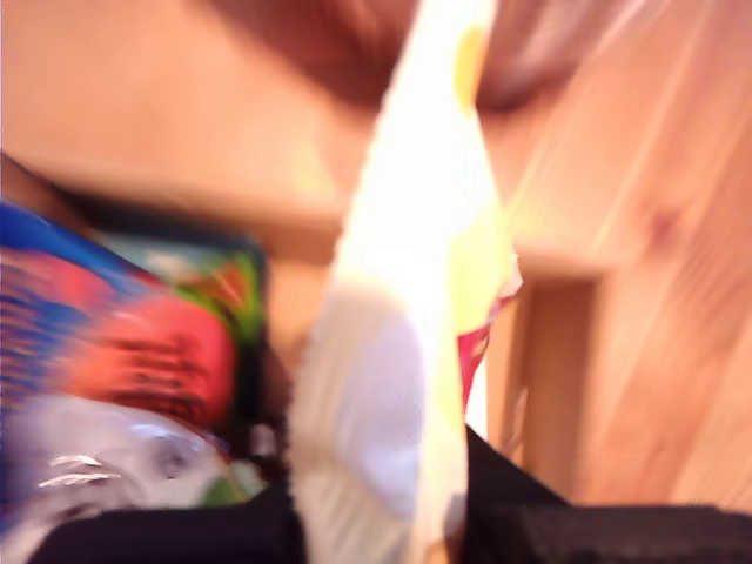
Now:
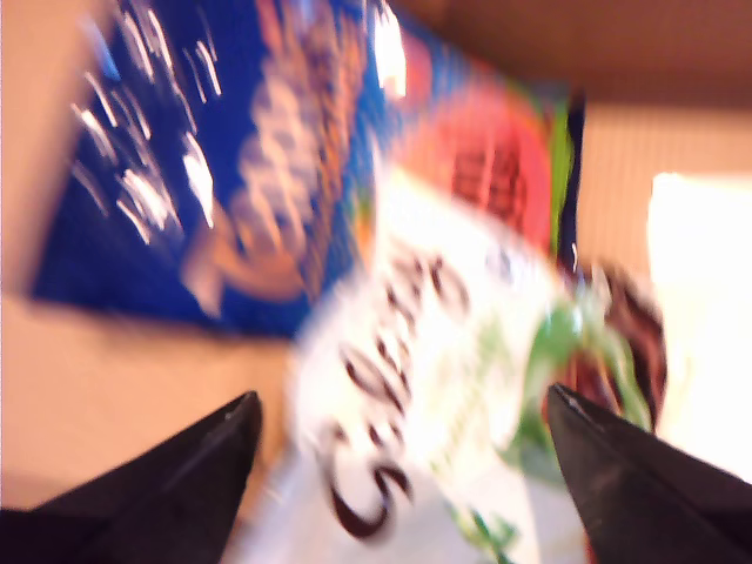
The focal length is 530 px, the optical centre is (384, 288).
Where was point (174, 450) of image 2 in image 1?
on the gripper
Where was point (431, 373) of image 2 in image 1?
out of view
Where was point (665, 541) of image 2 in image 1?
on the gripper
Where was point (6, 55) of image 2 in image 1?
out of view
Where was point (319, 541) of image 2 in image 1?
out of view
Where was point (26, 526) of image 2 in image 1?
on the gripper
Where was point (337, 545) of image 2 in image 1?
out of view
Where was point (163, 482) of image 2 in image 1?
on the gripper
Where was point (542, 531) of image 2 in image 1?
out of view
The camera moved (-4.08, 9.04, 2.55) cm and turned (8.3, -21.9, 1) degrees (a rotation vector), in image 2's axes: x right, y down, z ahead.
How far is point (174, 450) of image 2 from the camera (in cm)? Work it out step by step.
Match in image 1: it moves with the camera, so can't triangulate
Depth ≈ 9.9 cm
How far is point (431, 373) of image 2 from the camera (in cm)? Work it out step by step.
Match in image 1: out of view, so can't triangulate
Depth ≈ 13.9 cm
